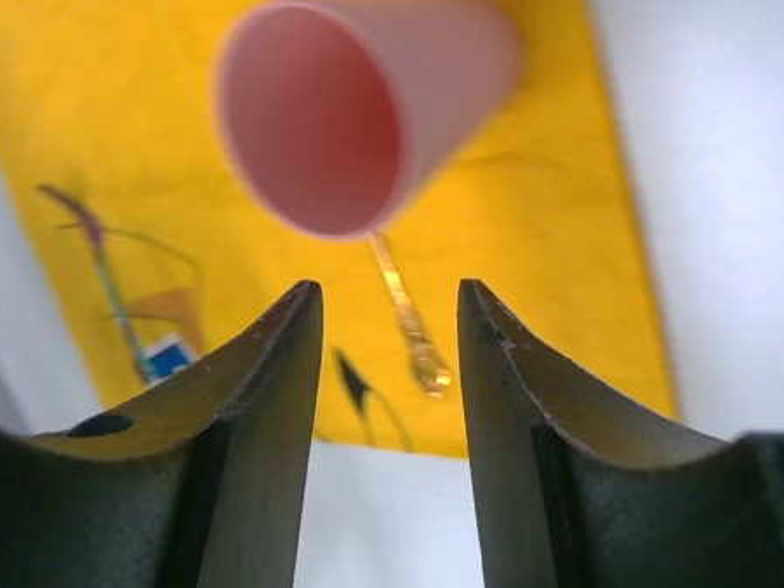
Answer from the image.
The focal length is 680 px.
Vertical direction in the photo, the pink cup seen at (345, 96) to the gold spoon seen at (430, 371): down.
Pushing the gold spoon seen at (430, 371) to the pink cup seen at (345, 96) moves it, in depth from the camera, closer
Horizontal side of the gold spoon seen at (430, 371) where the fingertips appear: left
